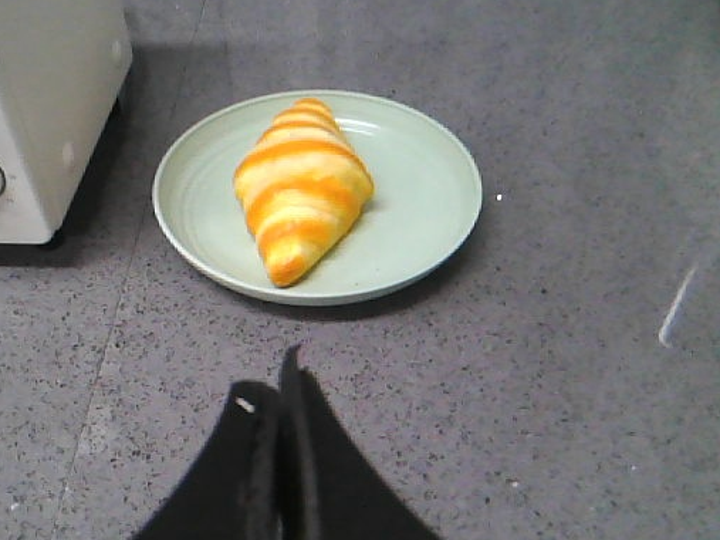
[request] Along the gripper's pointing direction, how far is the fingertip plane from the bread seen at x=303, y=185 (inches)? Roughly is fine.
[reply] 11 in along the approach axis.
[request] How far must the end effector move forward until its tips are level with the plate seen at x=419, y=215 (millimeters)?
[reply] Something like 307 mm.
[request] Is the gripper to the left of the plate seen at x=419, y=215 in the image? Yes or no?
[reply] Yes
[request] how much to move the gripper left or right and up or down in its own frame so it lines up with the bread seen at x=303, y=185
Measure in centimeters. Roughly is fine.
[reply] You'd move 2 cm right and 4 cm down.
